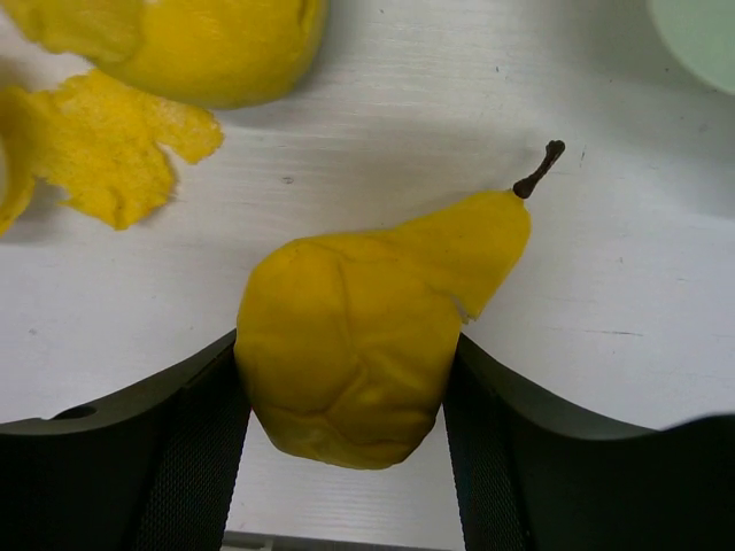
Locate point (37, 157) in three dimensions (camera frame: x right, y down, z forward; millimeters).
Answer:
(-106, -39, 144)

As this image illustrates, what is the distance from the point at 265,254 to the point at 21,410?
14.9 cm

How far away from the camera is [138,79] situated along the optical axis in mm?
98

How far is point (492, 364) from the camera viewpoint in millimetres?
107

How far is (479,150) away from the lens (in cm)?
14.8

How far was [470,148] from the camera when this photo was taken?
0.148 metres

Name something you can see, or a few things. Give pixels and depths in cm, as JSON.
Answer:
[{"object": "pear", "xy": [365, 316], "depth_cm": 10.8}, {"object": "fruit bowl", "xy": [703, 35], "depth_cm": 8.2}]

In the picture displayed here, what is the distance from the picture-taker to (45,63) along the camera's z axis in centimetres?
13.8

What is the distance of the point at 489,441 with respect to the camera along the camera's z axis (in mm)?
89

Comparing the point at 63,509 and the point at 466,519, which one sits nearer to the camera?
the point at 63,509

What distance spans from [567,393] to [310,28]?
17.3 centimetres

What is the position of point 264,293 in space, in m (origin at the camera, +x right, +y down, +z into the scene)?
(-0.026, 0.003, 0.112)

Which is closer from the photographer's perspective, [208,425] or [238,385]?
[208,425]

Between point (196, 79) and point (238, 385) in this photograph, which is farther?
point (238, 385)

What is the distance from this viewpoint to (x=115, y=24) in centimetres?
8.6

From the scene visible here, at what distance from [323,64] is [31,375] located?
0.185m

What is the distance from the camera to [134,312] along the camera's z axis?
182 mm

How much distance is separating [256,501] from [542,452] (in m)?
0.212
